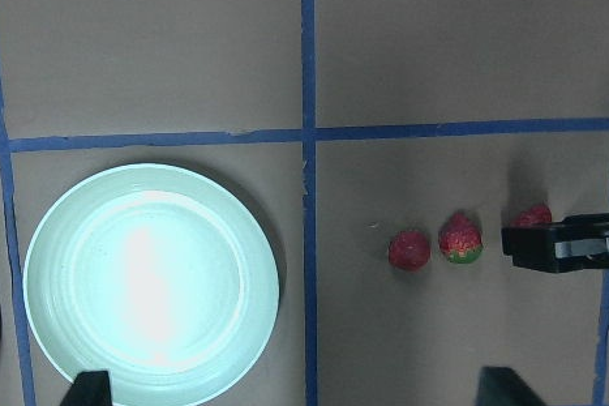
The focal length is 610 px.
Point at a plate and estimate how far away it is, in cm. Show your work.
Location: (153, 281)
Endpoints: (40, 225), (263, 346)
Span in pixels = √((263 - 40)² + (346 - 225)²) = 254 px
True span ≈ 19.6 cm
Depth = focal length × true span / span in pixels = 610 × 19.6 / 254 = 47.1 cm
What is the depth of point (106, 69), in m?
0.461
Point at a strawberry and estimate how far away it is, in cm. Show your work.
Location: (460, 238)
Endpoints: (445, 225), (477, 258)
Span in pixels = √((477 - 445)² + (258 - 225)²) = 46 px
True span ≈ 3.4 cm
Depth = focal length × true span / span in pixels = 610 × 3.4 / 46 = 45.1 cm
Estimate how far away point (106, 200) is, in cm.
46.8
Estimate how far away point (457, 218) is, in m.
0.471
